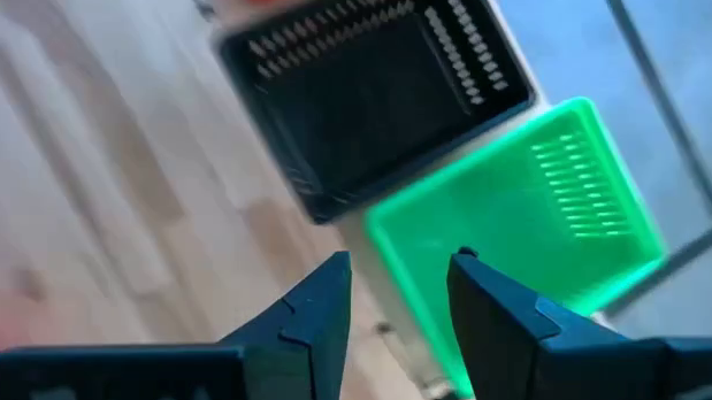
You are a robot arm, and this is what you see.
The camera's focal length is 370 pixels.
- How far away does the green basket located at (510, 213) sit from the point where this was shot? Give it in cm. Just the number.
= 27.7
- How far away does the spot at pixel (606, 274) sit from the point where this was shot? Give it in cm. Just the number.
= 24.6
- How far away does the spot at pixel (468, 33) sit from the point where this was shot? Give it in cm. Just the number.
= 25.4
- How far away does the spot at pixel (284, 67) sit from the point where this was shot? Give it in cm. Just the number.
= 24.1
- How far away does the spot at pixel (135, 310) sit from the point where this was shot? Give it in cm. Just the number.
= 36.7
- How far away does the spot at pixel (465, 232) sit from the point where this was shot? Give it in cm. Just the number.
= 27.0
- What's the depth of the spot at pixel (587, 300) in this frame? Give it in cm. Just the number.
= 23.2
